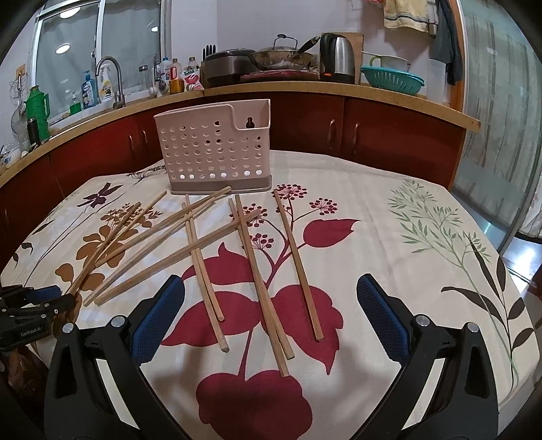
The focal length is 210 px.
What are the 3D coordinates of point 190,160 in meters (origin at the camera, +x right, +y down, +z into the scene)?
(-0.131, -0.094, 0.312)

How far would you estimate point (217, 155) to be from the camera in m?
0.307

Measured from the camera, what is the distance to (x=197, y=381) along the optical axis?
4.56 inches

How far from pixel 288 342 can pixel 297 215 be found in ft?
0.580

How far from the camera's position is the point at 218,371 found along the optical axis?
0.126 m

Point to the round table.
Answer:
[424, 220]

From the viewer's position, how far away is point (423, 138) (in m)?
0.445

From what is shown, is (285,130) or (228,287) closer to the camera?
(228,287)

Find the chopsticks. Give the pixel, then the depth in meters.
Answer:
[253,268], 0.201 meters

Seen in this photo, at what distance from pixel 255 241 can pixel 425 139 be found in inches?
21.80

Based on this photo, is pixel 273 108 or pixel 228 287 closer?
pixel 228 287

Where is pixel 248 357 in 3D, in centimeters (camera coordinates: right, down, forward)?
(-1.8, 10.9, 13.7)

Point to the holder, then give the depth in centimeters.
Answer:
(215, 150), 30.2 centimeters

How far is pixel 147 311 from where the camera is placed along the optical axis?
74mm

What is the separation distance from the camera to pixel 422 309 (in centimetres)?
15.4

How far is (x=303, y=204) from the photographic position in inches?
12.30

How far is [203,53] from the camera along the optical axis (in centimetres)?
100.9

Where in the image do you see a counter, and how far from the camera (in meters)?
(338, 89), 0.519 meters

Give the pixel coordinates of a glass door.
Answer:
(498, 118)

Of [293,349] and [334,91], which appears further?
[334,91]

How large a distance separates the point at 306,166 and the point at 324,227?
217 millimetres

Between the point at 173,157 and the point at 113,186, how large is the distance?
0.250 meters
